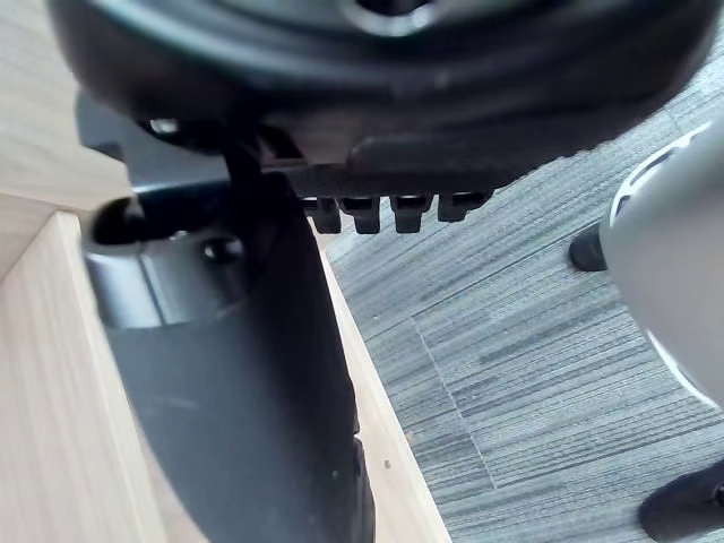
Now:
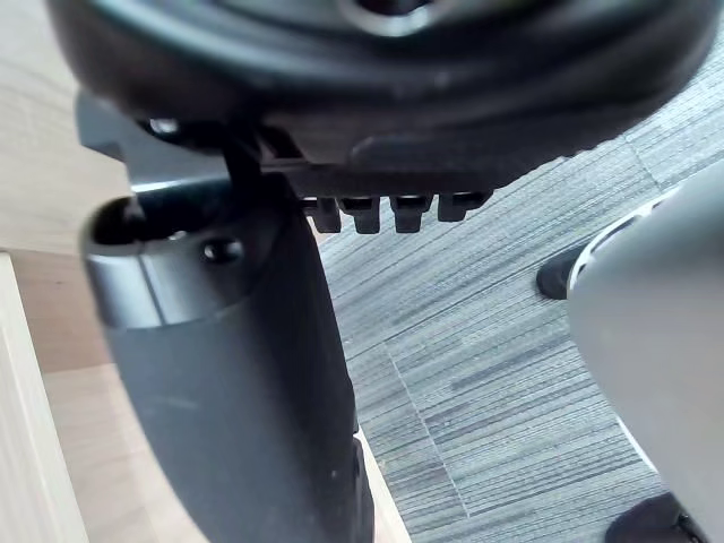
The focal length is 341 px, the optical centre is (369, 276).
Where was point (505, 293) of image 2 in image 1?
[535, 267]
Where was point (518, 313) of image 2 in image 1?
[549, 287]
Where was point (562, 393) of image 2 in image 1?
[595, 366]
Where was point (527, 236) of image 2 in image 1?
[560, 209]
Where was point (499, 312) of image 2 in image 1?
[529, 286]
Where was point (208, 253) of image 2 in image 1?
on the gripper
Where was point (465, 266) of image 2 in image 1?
[495, 240]
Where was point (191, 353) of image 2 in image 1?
on the gripper
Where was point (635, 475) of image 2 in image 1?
[671, 450]
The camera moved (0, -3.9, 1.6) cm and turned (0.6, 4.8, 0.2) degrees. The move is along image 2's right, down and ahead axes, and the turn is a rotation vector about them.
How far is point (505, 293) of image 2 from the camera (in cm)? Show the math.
Match in image 1: (535, 267)
Lens distortion: small
Without the rotation = (535, 267) rotated by (-0.6, -4.8, -0.2) degrees = (501, 270)
Disparity in y = 270 − 293 = -23 px
Pixels from centre = 270 − 276 = -6 px
Depth = (focal length × move down − pixels from centre × move ahead) / disparity = (341 × (-3.9) − (-6) × 1.6) / (-23) = (-1329.9 − (-9.6)) / (-23) = -1320.3 / (-23) = 57.4 cm
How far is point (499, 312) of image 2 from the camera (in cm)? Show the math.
Match in image 1: (529, 286)
Lens distortion: small
Without the rotation = (529, 286) rotated by (-0.6, -4.8, -0.2) degrees = (495, 289)
Disparity in y = 289 − 312 = -23 px
Pixels from centre = 289 − 276 = 13 px
Depth = (focal length × move down − pixels from centre × move ahead) / disparity = (341 × (-3.9) − 13 × 1.6) / (-23) = (-1329.9 − 20.8) / (-23) = -1350.7 / (-23) = 58.7 cm
